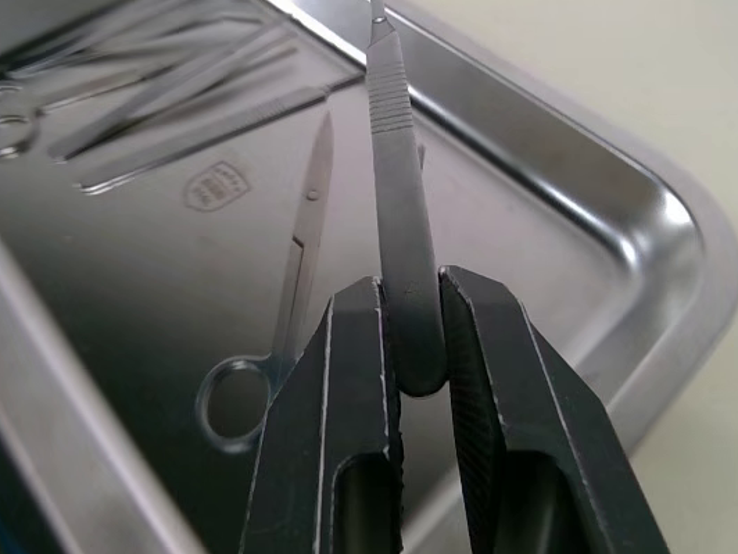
**Question:** Compute the depth of the slim dark-grey ribbed metal handle seen at (391, 133) in camera coordinates. No need to be exact.
**Answer:** roughly 12 cm

**Question:** Who is nearer to the camera, the spot at (554, 392) or the spot at (129, 103)?
**Answer:** the spot at (554, 392)

**Question:** Does the spot at (196, 82) sit beyond the 50 cm mark from the camera? Return a boolean.
**Answer:** false

**Question:** I need the actual distance from the slim dark-grey ribbed metal handle seen at (391, 133) to the spot at (687, 185), not the on-screen one. No need to be exact.
**Answer:** roughly 11 cm

**Question:** Give me the range from the camera to the spot at (533, 142). No need to be exact.
**Answer:** roughly 20 cm

**Question:** Estimate how far from the lens the spot at (415, 252) is. No need to be exact.
**Answer:** roughly 10 cm

**Question:** I need to know which of the spot at (687, 185) and the spot at (203, 61) is farther from the camera.
**Answer:** the spot at (203, 61)

**Question:** Please give distance of the spot at (196, 82) from the spot at (554, 392). No need to be exact.
**Answer:** roughly 22 cm

